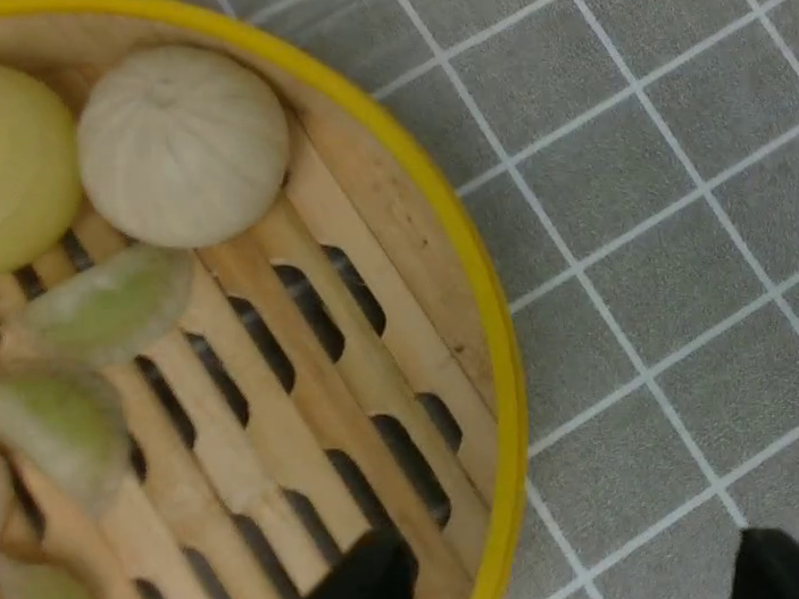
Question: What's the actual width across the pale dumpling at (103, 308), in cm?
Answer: About 2.4 centimeters.

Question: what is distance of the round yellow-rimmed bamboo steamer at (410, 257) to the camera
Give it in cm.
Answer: The depth is 26.8 centimeters.

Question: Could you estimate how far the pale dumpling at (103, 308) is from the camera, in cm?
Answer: It's roughly 25.9 centimeters from the lens.

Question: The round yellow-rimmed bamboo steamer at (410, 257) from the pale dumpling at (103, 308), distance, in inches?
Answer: roughly 3.0 inches

